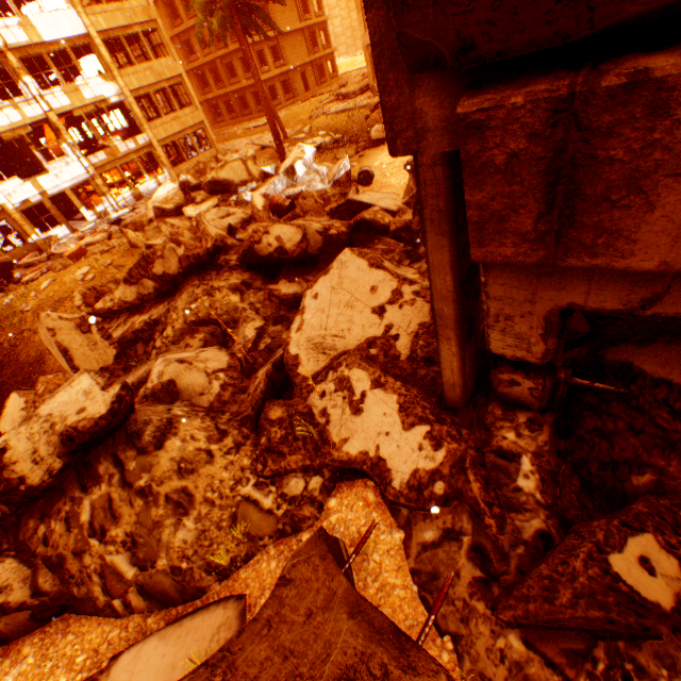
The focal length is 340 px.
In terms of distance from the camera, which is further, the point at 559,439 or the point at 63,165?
the point at 63,165

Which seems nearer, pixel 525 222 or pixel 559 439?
pixel 525 222

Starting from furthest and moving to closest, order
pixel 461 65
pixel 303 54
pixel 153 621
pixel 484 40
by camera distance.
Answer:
pixel 303 54
pixel 153 621
pixel 461 65
pixel 484 40

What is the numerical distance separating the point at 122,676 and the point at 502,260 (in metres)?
3.73

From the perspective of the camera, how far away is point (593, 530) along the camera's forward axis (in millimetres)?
1837

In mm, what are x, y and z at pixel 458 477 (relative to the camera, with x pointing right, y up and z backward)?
(840, -977, -2434)

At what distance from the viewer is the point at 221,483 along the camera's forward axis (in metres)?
3.02

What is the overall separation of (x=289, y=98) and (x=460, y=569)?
161ft

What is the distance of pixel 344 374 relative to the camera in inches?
137

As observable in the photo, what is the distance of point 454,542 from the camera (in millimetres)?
2340

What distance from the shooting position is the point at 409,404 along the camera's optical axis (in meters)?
2.97

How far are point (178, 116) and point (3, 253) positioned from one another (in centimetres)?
1493

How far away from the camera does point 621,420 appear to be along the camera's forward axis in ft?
7.31

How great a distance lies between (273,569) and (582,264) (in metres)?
2.99

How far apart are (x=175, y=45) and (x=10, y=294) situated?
41.7m

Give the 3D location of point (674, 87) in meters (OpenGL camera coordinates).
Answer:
(0.84, 0.64, -0.86)

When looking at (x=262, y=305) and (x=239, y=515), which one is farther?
(x=262, y=305)

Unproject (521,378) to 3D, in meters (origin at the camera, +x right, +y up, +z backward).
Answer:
(1.26, -0.26, -2.37)

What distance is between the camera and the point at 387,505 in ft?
9.36

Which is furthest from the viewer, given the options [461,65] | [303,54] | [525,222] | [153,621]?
[303,54]

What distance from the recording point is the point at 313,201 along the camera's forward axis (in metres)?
8.91

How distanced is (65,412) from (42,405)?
0.30 meters

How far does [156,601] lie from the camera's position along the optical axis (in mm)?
2812
